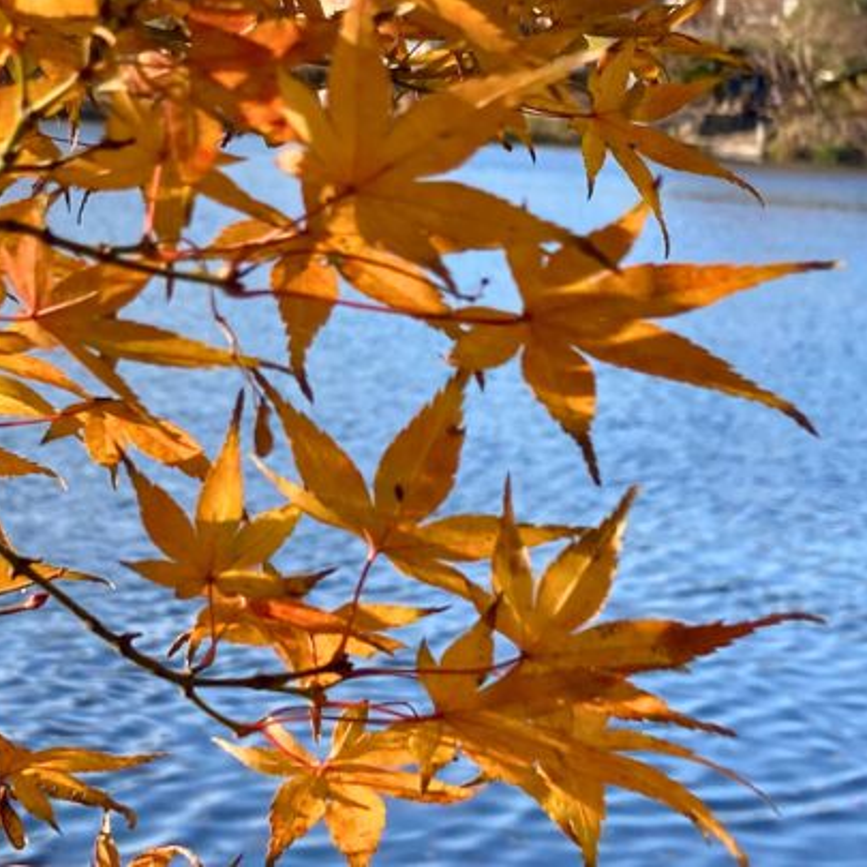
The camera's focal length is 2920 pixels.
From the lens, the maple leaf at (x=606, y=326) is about 512 millimetres away.
